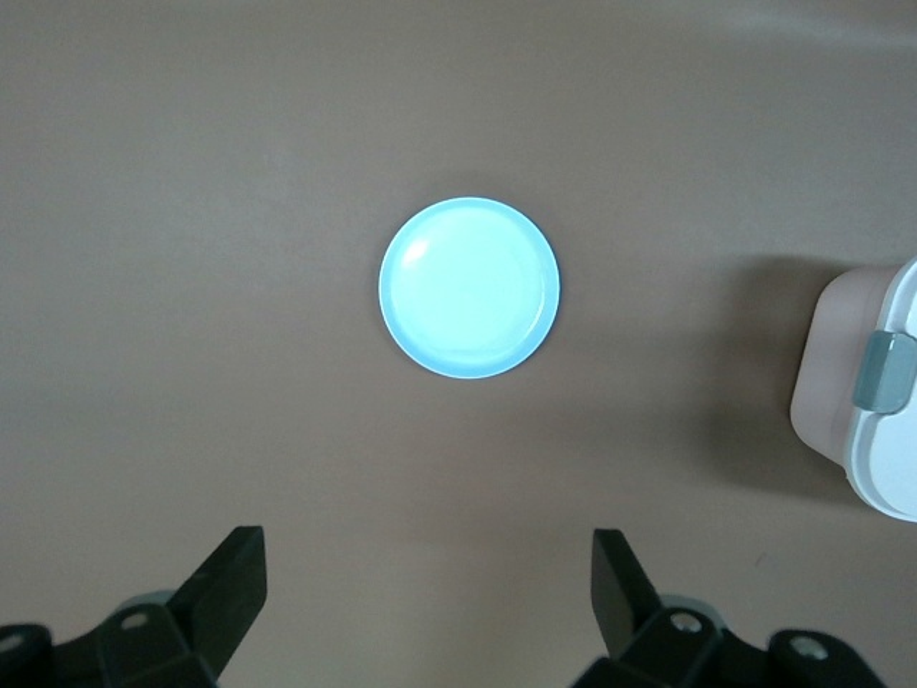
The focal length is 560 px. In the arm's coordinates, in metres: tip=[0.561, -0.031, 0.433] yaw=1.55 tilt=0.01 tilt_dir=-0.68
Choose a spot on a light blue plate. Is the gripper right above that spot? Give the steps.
Light blue plate: at (469, 280)
Going straight down, the gripper lands at: (456, 370)
Error right in the picture ~ 0.015 m
Error up in the picture ~ 0.094 m
Picture right, in the arm's axes = (cos(yaw), sin(yaw)) = (cos(1.55), sin(1.55)) = (0.021, 1.000)
Picture up, in the arm's axes = (-sin(yaw), cos(yaw)) = (-1.000, 0.021)
Move = error right * picture right + error up * picture up = 0.015 * (0.021, 1.000) + 0.094 * (-1.000, 0.021) = (-0.094, 0.017) m
New position = tip + move = (0.561, -0.031) + (-0.094, 0.017) = (0.467, -0.014) m
Length of the move = sqrt((-0.094)**2 + 0.017**2) = 0.096 m
Lined up (within 0.02 m)? 0.096 >= 0.02, so no
